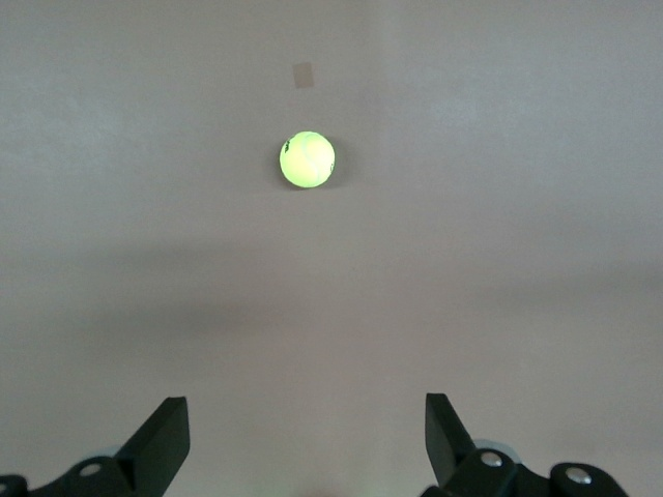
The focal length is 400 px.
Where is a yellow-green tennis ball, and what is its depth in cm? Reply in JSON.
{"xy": [307, 154], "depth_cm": 47.2}
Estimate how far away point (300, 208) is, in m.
0.544
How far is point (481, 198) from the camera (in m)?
0.547
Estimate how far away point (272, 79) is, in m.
0.509
